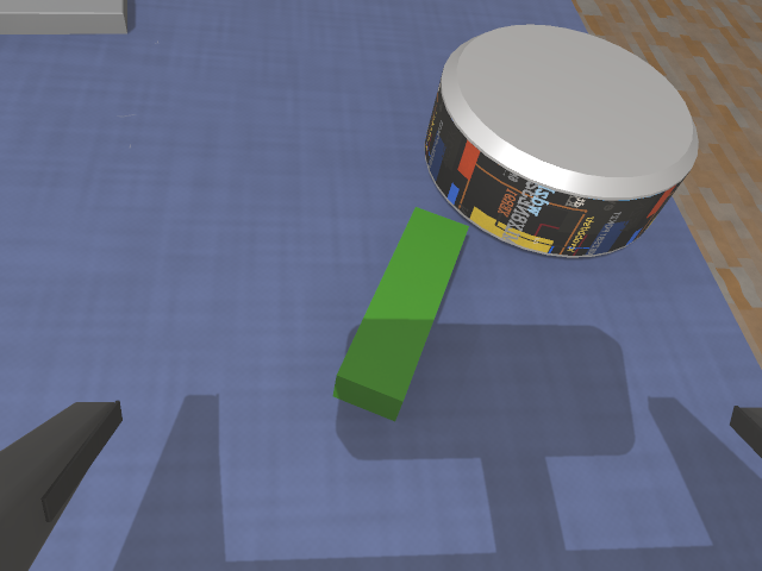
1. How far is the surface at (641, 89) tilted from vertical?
~90 degrees.
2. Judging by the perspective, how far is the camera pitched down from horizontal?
~53 degrees.
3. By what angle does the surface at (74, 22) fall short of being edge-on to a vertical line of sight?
~0 degrees.
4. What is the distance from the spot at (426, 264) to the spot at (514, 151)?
~1.6 in.
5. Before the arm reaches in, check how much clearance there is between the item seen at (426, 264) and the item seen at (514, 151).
~0.4 in.
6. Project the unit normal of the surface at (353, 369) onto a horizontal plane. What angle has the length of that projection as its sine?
~0 degrees.
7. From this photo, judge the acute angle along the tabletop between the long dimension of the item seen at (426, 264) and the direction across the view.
~70 degrees.
